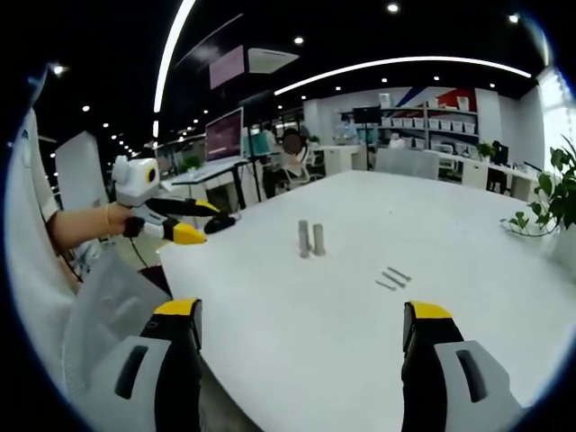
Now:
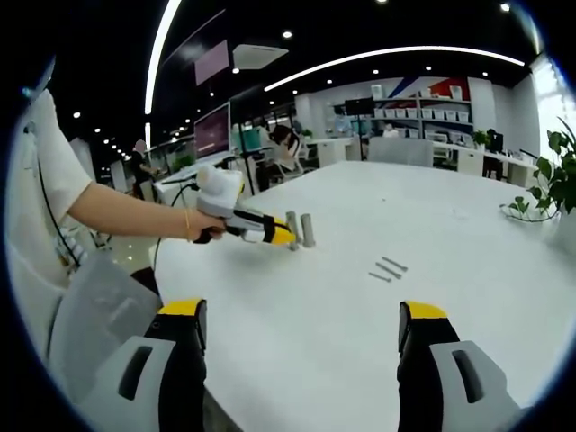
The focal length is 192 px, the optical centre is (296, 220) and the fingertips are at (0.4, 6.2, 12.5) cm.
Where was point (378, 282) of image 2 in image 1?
[383, 290]
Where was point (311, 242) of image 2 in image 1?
[322, 250]
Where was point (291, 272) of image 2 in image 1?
[300, 278]
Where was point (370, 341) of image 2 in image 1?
[376, 344]
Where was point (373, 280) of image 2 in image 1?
[378, 288]
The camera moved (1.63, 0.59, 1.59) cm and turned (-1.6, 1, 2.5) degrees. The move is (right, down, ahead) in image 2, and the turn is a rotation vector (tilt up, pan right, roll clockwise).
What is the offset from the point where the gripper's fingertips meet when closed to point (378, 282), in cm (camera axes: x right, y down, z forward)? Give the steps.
In image 1: (383, 290)
Lens distortion: too large to triangulate
Estimated depth ~ 25.9 cm
Right of the camera ~ 12.2 cm
Down from the camera ~ 9.3 cm
From the fingertips = (right, down, depth) - fingertips = (12.2, 9.3, 25.9) - (0.4, 6.2, 12.5) = (11.8, 3.1, 13.4) cm
Between the fingers? no
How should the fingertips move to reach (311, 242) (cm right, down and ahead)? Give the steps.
In image 1: (322, 250)
Lens distortion: small
Without the rotation = (322, 250) rotated by (1.6, -1, -2.5) degrees = (320, 243)
Shift in x = 320 - 311 = 9 px, too small to triangulate
Estimated depth ~ 37.4 cm
Right of the camera = (x - centre x) * depth / focal length = (311 - 296) * 37.4 / 192 = 2.9 cm
Down from the camera = (y - centre y) * depth / focal length = (242 - 220) * 37.4 / 192 = 4.3 cm
From the fingertips = (right, down, depth) - fingertips = (2.9, 4.3, 37.4) - (0.4, 6.2, 12.5) = (2.5, -1.9, 24.9) cm
Between the fingers? no
